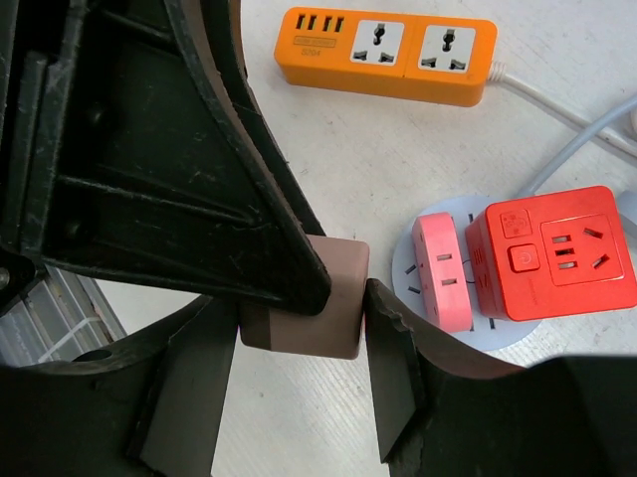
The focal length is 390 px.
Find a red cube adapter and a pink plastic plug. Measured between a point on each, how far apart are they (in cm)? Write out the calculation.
Red cube adapter: pixel (549, 253), depth: about 18.4 cm
Pink plastic plug: pixel (434, 238), depth: about 20.0 cm
Offset across the image: about 5.2 cm
Depth offset = 20.0 - 18.4 = 1.6 cm
Straight-line distance = sqrt(offset across the image^2 + depth offset^2) = sqrt(5.2^2 + 1.6^2) = 5.4 cm
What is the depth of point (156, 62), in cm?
9.2
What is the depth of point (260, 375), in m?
0.299
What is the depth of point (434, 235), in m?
0.200
